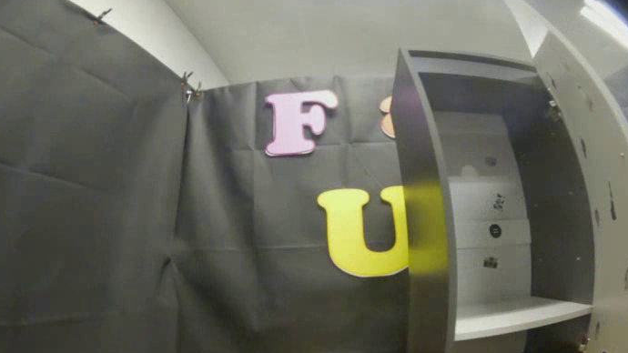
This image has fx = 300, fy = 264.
The surface at (x=147, y=65) — depth (mm)? Number only.

956

Is it the surface at (x=46, y=179) or the surface at (x=112, y=231) that's farther from the camera?

surface at (x=112, y=231)

I'd like the distance from the camera to the surface at (x=427, y=52). [mm] Number only.

606

Depth-wise, the surface at (x=244, y=51) or the surface at (x=454, y=59): which comes first?

surface at (x=454, y=59)

